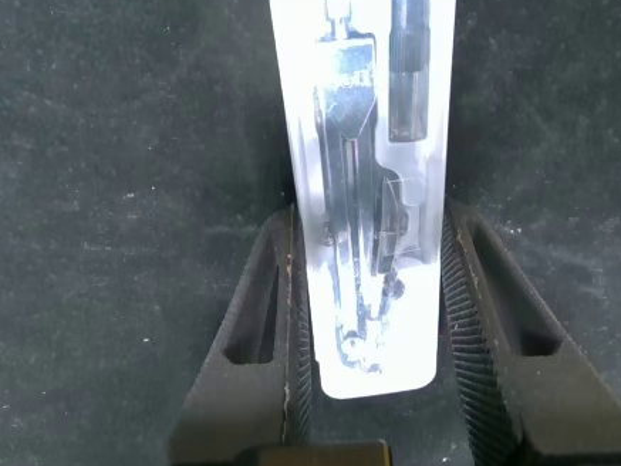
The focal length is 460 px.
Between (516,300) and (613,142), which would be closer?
(516,300)

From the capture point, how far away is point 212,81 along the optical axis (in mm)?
101

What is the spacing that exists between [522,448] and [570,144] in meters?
0.083

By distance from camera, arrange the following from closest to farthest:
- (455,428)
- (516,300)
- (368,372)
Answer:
1. (516,300)
2. (368,372)
3. (455,428)

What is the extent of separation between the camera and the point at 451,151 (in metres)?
0.114

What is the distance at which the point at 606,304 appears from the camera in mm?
147

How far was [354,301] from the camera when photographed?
12.3 cm

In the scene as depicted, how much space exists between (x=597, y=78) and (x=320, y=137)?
0.232 feet

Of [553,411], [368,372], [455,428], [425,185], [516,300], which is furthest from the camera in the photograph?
[455,428]

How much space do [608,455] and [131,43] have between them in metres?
0.111

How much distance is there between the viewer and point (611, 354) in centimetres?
15.9

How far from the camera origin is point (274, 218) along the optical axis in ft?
0.373

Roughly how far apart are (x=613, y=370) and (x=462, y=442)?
0.204ft

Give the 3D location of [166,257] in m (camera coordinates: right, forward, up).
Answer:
(-0.037, 0.121, -0.006)

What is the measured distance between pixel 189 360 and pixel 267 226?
55 mm

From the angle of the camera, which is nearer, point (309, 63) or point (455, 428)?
point (309, 63)

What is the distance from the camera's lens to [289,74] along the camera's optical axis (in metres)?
0.098

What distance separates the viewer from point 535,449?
0.208ft

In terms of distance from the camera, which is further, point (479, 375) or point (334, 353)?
point (334, 353)

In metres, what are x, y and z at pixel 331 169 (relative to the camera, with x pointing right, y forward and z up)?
(0.005, 0.108, 0.015)

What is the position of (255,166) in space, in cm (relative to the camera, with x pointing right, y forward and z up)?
(-1.3, 11.2, 1.6)

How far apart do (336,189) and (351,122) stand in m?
0.016

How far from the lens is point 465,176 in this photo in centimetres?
11.8
